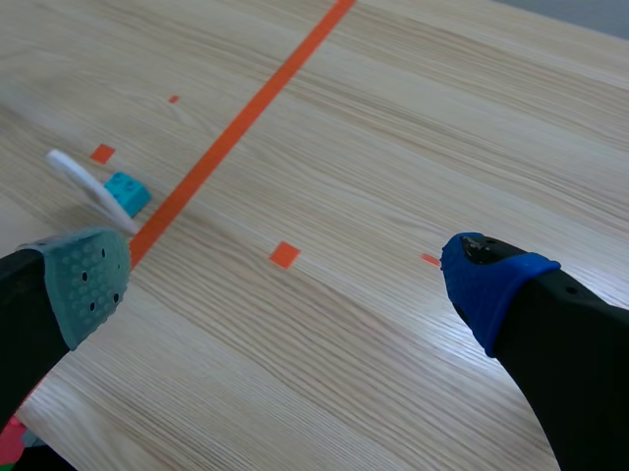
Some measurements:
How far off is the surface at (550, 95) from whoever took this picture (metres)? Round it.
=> 0.38 m.
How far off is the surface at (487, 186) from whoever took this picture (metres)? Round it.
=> 0.34 m.
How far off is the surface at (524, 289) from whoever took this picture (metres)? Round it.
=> 0.08 m.
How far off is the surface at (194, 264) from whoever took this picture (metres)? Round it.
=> 0.32 m.
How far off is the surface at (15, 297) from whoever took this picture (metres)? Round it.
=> 0.07 m.
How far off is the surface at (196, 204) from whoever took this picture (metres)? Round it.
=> 0.35 m.
